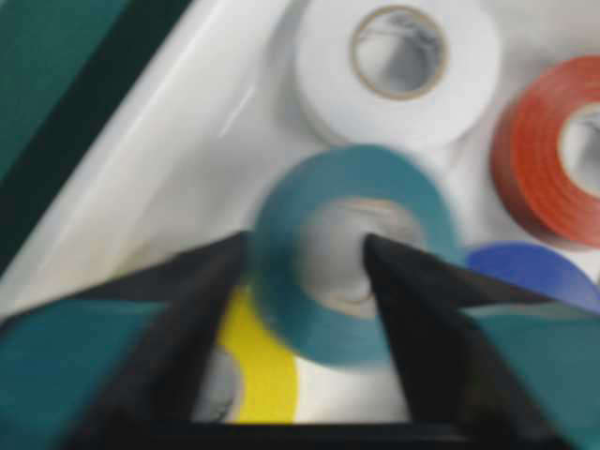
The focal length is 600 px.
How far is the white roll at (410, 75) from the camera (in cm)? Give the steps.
Physical size ≈ 7.5 cm
Opposite edges: (296, 75), (498, 75)
Size in pixels = 498 - 296 = 202 px
Distance from the camera = focal length * physical size / size in pixels = 600 * 7.5 / 202 = 22.3 cm
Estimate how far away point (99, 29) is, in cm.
23.3
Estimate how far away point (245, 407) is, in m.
0.200
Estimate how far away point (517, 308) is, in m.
0.098
